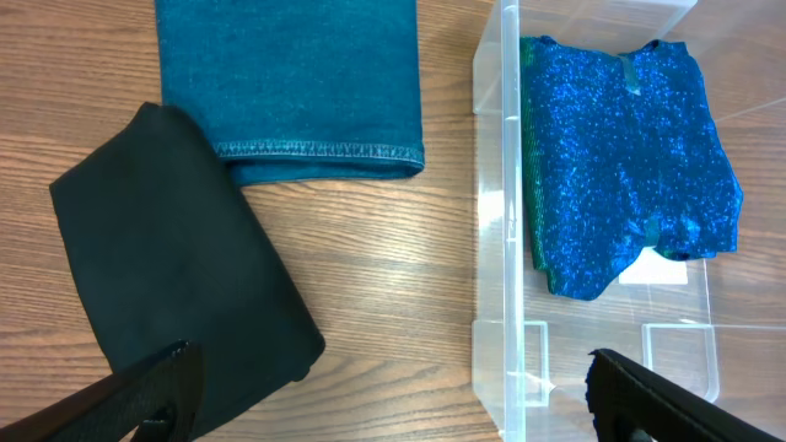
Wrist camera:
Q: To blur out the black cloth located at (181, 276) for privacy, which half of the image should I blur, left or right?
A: left
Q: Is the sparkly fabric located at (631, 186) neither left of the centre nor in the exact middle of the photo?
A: yes
